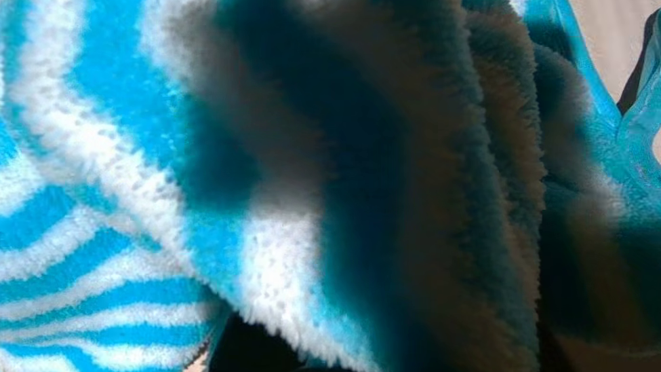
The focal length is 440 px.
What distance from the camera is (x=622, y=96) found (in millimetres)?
127

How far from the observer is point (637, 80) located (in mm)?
127

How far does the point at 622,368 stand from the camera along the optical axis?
0.472ft

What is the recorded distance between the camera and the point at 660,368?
143mm

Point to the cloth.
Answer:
[297,131]

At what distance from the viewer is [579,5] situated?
12.6 cm

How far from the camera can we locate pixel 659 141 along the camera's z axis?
130 millimetres
